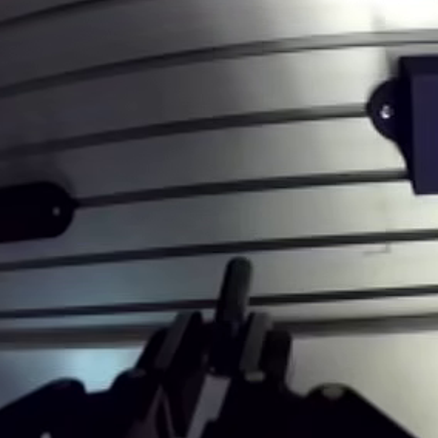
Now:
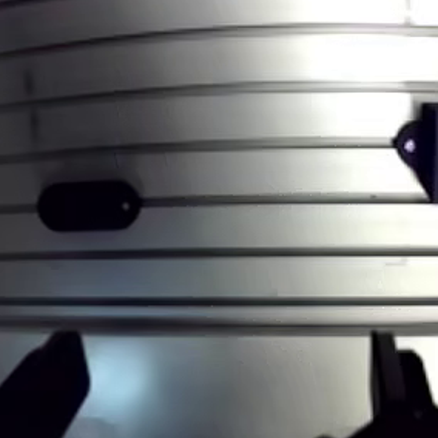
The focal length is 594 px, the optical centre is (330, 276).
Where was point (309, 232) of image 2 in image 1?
[269, 222]
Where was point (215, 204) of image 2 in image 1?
[158, 198]
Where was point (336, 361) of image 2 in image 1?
[319, 363]
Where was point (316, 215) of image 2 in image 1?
[277, 202]
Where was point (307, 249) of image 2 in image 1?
[269, 241]
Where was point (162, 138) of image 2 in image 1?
[87, 128]
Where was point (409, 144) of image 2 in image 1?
[385, 109]
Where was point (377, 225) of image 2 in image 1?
[352, 209]
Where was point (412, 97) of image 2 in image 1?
[386, 51]
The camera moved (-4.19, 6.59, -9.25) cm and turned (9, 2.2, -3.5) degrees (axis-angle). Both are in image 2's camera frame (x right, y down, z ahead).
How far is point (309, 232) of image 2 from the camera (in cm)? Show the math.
Match in image 1: (269, 222)
Lens distortion: small
Corrected for the turn = (269, 222) rotated by (-9, -2.2, 3.5) degrees = (247, 311)
Parallax in y = 311 - 232 = 79 px
Pixels from centre = 311 - 276 = 35 px
Depth = (focal length * move down - pixels from centre * move ahead) / parallax = (594 * 6.59 - 35 * (-9.25)) / 79 = (3914.46 - (-323.75)) / 79 = 4238.21 / 79 = 53.6 cm
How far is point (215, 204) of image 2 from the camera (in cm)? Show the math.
Match in image 1: (158, 198)
Lens distortion: too large to triangulate
Depth by eye: about 52.7 cm
